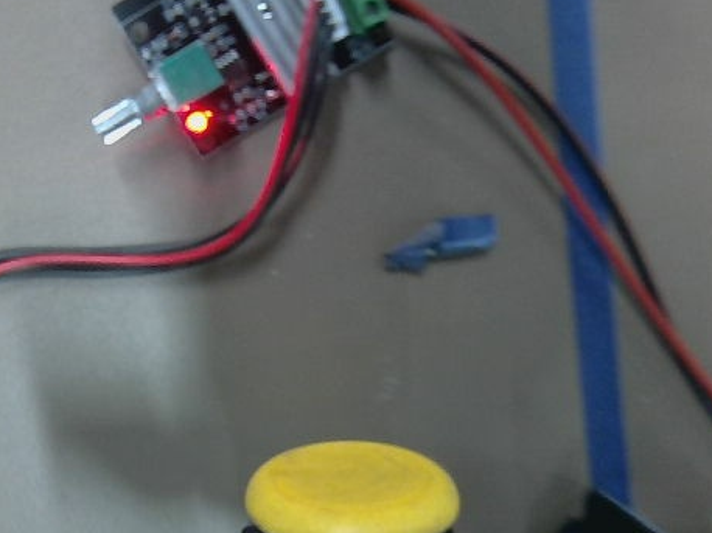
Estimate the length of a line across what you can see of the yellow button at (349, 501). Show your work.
Physical span ≈ 3.8 cm
Edge pixels: (246, 501), (459, 501)
Apparent span = 459 − 246 = 213 px
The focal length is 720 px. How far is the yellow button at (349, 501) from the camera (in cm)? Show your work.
Distance = focal length × physical span ÷ apparent span = 720 × 3.8 ÷ 213 = 12.8 cm
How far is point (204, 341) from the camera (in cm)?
16.6
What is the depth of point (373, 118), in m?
0.16
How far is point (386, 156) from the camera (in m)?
0.16
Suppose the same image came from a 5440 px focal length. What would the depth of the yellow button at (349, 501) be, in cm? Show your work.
Distance = focal length × physical span ÷ apparent span = 5440 × 3.8 ÷ 213 = 97.1 cm
